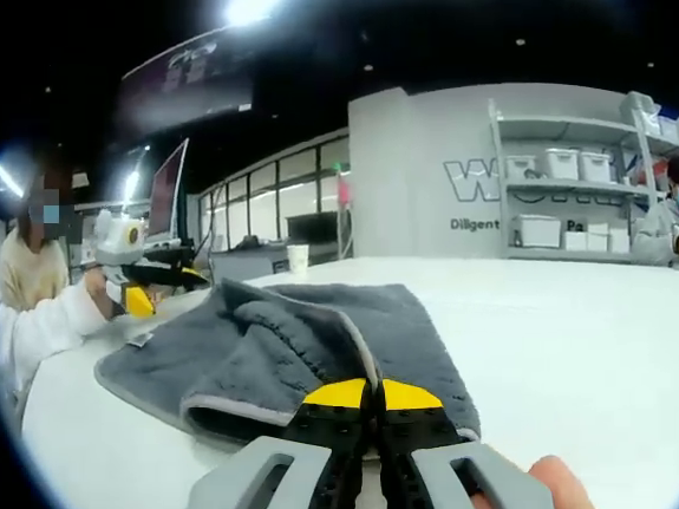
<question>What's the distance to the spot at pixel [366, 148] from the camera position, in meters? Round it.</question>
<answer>Its depth is about 2.76 m.</answer>
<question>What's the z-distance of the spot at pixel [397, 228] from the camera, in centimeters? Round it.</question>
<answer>269 cm.</answer>
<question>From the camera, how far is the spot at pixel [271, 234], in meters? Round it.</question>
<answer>Around 4.78 m.</answer>
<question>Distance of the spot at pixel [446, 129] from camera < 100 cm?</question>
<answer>No</answer>
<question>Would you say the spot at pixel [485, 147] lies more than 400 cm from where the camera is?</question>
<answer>No</answer>
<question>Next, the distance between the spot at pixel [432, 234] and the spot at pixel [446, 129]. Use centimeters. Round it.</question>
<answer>Close to 121 cm.</answer>
